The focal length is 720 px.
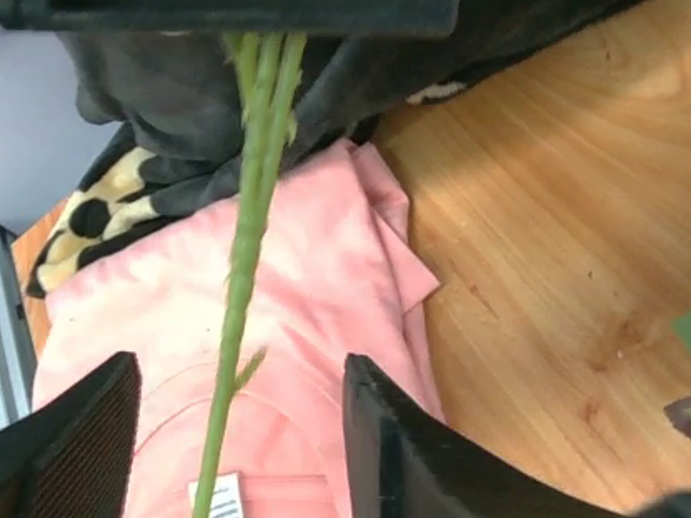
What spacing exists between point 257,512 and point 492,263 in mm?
158

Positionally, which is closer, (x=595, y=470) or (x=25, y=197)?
(x=595, y=470)

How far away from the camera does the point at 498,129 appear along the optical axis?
377 millimetres

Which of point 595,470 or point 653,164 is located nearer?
point 595,470

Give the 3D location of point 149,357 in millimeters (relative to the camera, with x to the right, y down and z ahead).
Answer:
(-107, 53, 377)

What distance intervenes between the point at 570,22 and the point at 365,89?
4.25 inches

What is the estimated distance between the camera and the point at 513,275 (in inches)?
13.29

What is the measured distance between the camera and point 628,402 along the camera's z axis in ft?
0.960

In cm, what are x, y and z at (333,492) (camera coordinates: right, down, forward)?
(-0.6, 9.9, 30.1)

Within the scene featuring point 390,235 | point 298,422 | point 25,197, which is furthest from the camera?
point 25,197

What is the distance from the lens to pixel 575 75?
0.371 metres

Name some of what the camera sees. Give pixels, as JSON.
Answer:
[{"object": "stem", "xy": [235, 383]}]

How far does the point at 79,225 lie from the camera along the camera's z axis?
45.7 centimetres

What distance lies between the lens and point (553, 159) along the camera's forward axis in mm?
356

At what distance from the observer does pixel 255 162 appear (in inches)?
6.47

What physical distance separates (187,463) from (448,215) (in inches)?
7.01

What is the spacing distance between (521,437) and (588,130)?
150 mm

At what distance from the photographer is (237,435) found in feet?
1.107
